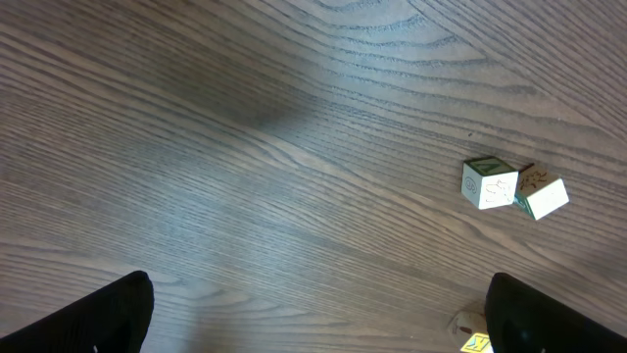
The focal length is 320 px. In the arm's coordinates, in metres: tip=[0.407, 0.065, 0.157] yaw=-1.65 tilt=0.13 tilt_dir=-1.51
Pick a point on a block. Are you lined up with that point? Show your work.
Block: pixel (491, 176)
Spot straight below the gripper: (287, 130)
Offset right in the image ≈ 0.155 m
Offset up in the image ≈ -0.031 m
Image right, in the arm's axes = (cos(yaw), sin(yaw)) = (cos(-1.65), sin(-1.65)) = (-0.079, -0.997)
Image up, in the arm's axes = (-sin(yaw), cos(yaw)) = (0.997, -0.079)
Move = offset right × image right + offset up × image up = 0.155 × (-0.079, -0.997) + (-0.031) × (0.997, -0.079) = (-0.043, -0.152) m
Target = tip + move = (0.407, 0.065) + (-0.043, -0.152) = (0.364, -0.087) m
Distance to move = √((-0.043)² + (-0.152)²) = 0.158 m
Lined up (within 0.02 m)? 0.158 ≥ 0.02, so no
